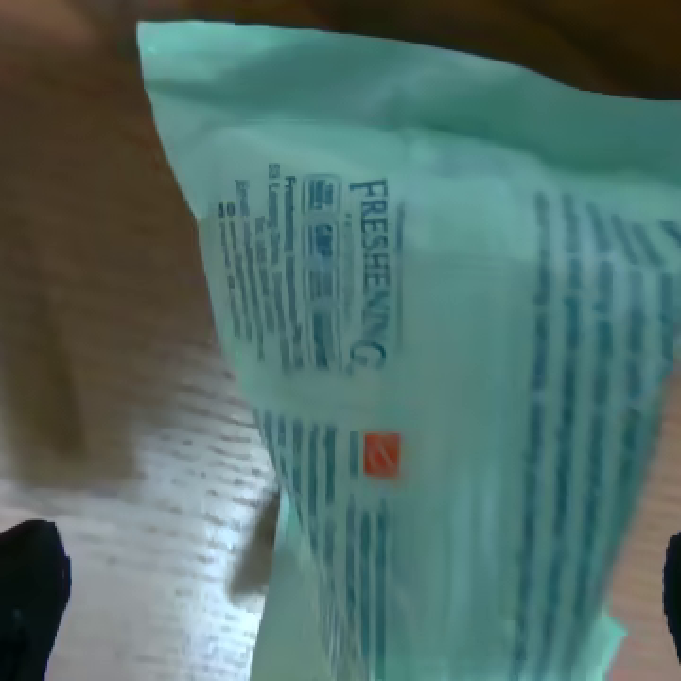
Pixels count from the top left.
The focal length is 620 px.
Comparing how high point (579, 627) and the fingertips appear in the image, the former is lower.
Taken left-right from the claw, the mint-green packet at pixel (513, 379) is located 1.7 cm right.
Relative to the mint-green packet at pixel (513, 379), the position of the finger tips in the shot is lower.
